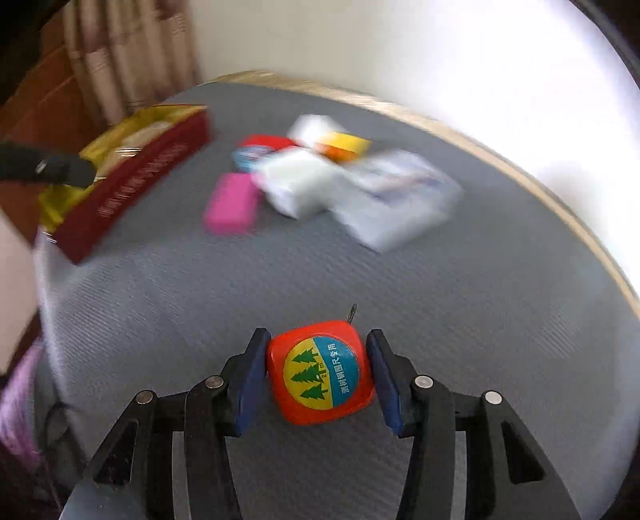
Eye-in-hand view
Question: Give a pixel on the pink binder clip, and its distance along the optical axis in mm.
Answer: No pink binder clip in this image

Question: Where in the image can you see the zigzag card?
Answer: No zigzag card in view

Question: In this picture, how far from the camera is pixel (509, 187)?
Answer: Around 230 mm

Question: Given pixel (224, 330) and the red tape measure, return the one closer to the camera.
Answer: The red tape measure

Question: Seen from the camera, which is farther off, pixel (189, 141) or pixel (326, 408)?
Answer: Pixel (189, 141)

